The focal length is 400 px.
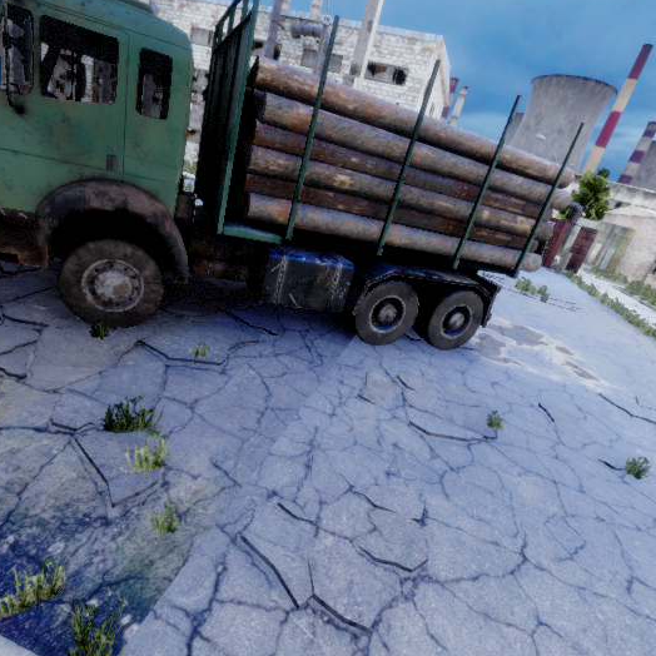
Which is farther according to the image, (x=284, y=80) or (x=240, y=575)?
(x=284, y=80)

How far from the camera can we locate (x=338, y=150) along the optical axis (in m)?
5.40

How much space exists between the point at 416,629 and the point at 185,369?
3544 millimetres

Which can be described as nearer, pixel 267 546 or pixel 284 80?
pixel 267 546

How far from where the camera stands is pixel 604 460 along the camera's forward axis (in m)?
5.65

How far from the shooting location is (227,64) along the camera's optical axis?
216 inches

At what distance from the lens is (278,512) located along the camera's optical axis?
3.34m

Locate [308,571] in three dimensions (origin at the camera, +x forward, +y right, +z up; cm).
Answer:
(292, -15, -177)

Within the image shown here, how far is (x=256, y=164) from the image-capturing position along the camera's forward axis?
491 cm

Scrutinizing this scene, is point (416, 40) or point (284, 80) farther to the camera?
point (416, 40)

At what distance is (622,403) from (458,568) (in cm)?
627

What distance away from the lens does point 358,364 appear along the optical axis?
6.38 m

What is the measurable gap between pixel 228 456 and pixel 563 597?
3064 millimetres

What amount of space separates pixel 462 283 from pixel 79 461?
251 inches

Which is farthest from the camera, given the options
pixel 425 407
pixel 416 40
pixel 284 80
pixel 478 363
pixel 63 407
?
pixel 416 40

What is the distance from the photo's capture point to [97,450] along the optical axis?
336 cm

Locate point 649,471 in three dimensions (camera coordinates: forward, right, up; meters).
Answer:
(5.77, 4.38, -1.96)

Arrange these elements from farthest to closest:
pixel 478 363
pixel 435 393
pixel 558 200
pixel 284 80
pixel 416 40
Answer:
pixel 416 40 → pixel 478 363 → pixel 558 200 → pixel 435 393 → pixel 284 80

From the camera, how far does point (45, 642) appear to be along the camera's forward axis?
6.96 ft

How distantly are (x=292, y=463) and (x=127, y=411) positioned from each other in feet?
5.35

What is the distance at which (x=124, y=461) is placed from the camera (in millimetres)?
3325

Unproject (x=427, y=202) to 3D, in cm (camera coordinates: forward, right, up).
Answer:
(608, 147, 188)

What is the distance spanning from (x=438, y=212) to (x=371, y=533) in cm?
473
